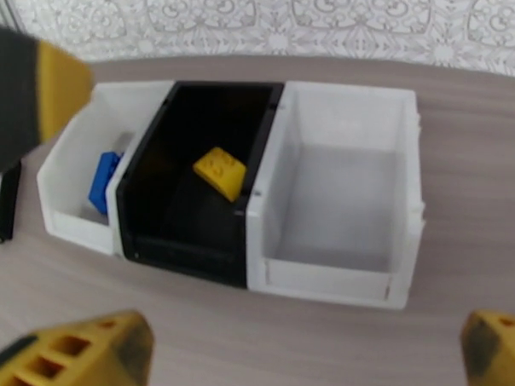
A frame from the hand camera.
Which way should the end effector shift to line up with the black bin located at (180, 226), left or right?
Left
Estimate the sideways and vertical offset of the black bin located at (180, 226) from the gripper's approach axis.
129mm left, 122mm down
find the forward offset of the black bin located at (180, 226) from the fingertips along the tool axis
205mm
